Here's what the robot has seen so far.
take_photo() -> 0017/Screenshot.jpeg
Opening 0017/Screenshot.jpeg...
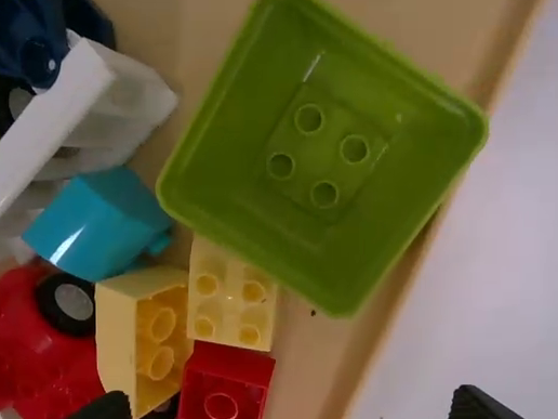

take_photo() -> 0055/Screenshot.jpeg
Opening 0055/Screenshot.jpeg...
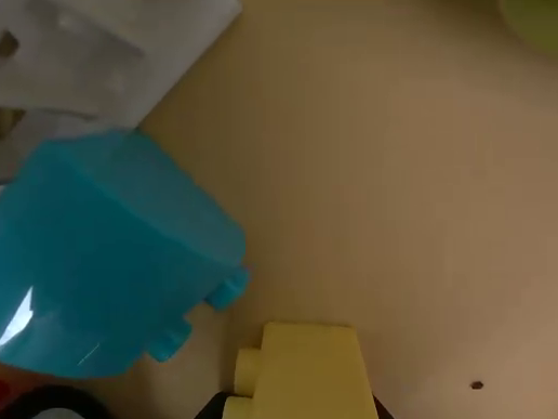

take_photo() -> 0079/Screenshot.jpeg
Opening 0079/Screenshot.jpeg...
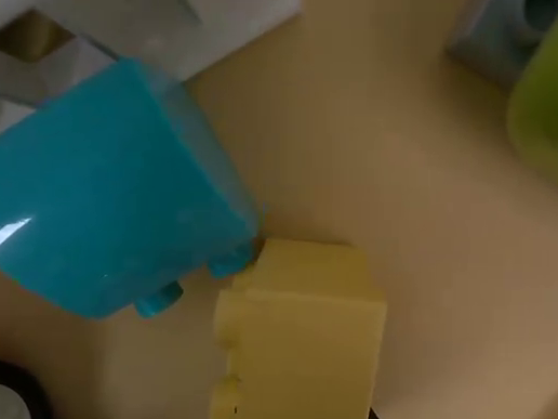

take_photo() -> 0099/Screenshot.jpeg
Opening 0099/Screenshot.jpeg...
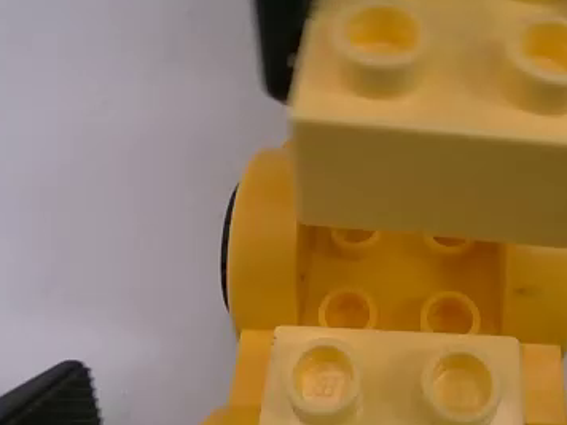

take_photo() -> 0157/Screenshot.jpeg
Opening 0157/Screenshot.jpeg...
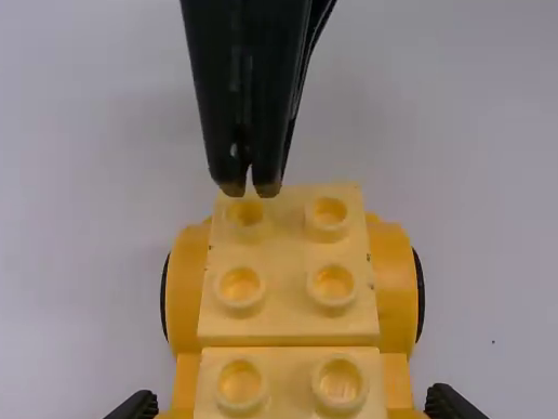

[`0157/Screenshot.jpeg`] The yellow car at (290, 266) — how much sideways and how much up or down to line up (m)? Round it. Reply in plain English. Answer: Go 0.00 metres left and 0.04 metres up.
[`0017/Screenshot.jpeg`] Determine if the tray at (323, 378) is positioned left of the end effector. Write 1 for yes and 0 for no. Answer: 0
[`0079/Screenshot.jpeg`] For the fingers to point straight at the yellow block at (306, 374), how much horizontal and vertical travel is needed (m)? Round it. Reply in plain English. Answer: Shift 0.00 metres right and 0.03 metres up.
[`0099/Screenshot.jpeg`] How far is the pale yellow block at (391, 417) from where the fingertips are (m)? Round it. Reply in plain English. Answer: About 0.02 metres straight-line.
